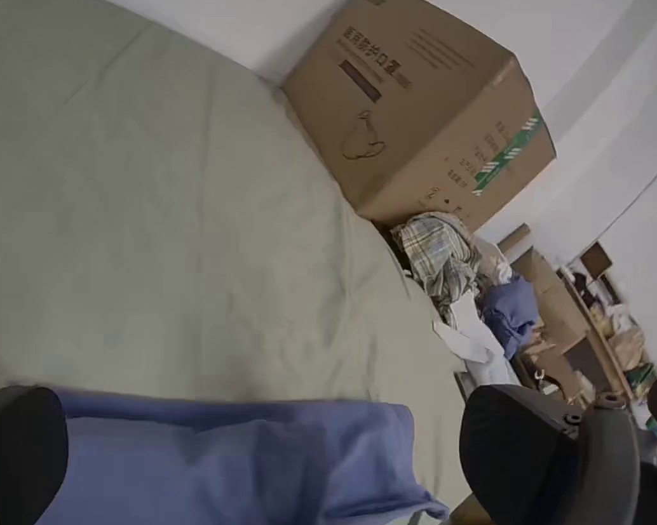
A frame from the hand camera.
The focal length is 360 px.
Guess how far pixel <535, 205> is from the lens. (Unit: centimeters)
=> 247.9 centimeters.
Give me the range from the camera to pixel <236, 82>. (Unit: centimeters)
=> 82.9 centimeters.
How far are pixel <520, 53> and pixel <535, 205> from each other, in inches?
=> 55.0 inches.
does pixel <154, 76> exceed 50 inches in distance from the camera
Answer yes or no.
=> No.
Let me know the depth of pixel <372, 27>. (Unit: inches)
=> 34.2 inches.
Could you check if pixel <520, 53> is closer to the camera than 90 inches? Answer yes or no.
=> Yes.
